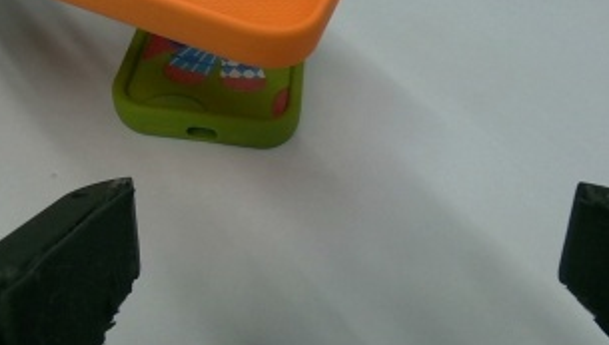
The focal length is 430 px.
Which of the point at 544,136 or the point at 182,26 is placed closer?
the point at 182,26

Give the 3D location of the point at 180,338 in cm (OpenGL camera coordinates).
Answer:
(-3.8, -5.1, -13.5)

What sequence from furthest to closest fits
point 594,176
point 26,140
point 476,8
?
point 476,8 > point 594,176 > point 26,140

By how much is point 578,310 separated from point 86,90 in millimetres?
210

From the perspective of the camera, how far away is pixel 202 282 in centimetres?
14.5

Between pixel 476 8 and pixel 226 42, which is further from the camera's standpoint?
pixel 476 8

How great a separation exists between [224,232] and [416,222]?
0.238ft

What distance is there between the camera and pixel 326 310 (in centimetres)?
14.5

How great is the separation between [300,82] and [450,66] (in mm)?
86

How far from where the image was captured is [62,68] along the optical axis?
18.7cm

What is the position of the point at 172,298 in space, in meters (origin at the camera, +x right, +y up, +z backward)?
(-0.043, -0.041, -0.141)

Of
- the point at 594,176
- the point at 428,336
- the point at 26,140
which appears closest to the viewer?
the point at 428,336

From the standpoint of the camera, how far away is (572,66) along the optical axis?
0.231 m

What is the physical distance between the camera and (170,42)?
187 millimetres

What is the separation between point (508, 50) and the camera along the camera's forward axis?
0.761ft

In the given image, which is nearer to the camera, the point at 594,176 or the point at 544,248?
the point at 544,248

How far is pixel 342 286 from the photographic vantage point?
0.493 feet

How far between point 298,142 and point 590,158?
0.439 ft

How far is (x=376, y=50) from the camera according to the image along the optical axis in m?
0.219

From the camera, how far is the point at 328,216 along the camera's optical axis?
0.539 feet

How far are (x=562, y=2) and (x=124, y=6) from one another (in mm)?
268

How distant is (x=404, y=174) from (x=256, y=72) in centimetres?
7.6

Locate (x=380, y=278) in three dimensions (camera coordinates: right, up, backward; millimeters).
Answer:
(27, -37, -154)
